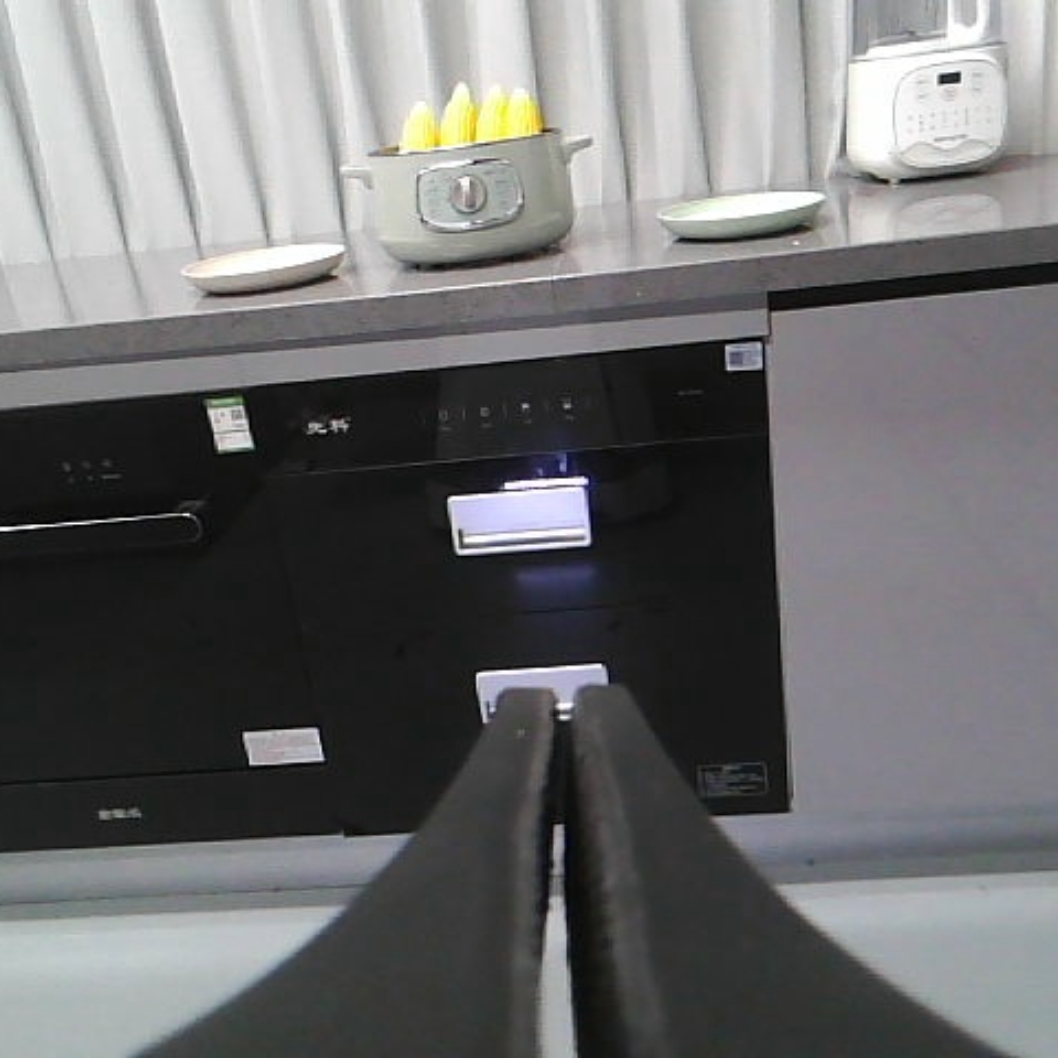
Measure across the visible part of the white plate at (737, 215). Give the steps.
Physical size ≈ 18.7 cm
Edge pixels: (662, 222), (818, 208)
Size in the image = √((818 − 662)² + (222 − 208)²) = 157 px
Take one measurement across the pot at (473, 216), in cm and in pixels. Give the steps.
Physical size ≈ 12.4 cm
Edge pixels: (465, 144), (478, 258)
Size in the image = √((478 − 465)² + (258 − 144)²) = 115 px
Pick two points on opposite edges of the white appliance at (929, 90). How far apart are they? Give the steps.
Physical size ≈ 20.4 cm
Edge pixels: (849, 90), (1006, 90)
Size in the image = 1006 − 849 = 157 px
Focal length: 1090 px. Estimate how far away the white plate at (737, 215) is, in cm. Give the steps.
Depth = focal length × physical size ÷ size in the image = 1090 × 18.7 ÷ 157 = 129.8 cm
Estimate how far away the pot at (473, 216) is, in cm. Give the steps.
Depth = focal length × physical size ÷ size in the image = 1090 × 12.4 ÷ 115 = 117.5 cm
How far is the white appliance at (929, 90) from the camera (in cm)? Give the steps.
Depth = focal length × physical size ÷ size in the image = 1090 × 20.4 ÷ 157 = 141.6 cm
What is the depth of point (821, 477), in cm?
120.7
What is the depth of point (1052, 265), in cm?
111.0
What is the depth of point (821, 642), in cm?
132.2
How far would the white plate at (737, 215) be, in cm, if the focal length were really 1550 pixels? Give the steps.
Depth = focal length × physical size ÷ size in the image = 1550 × 18.7 ÷ 157 = 184.6 cm
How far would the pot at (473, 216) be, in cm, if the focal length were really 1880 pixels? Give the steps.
Depth = focal length × physical size ÷ size in the image = 1880 × 12.4 ÷ 115 = 202.7 cm
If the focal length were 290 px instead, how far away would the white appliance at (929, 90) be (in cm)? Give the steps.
Depth = focal length × physical size ÷ size in the image = 290 × 20.4 ÷ 157 = 37.7 cm
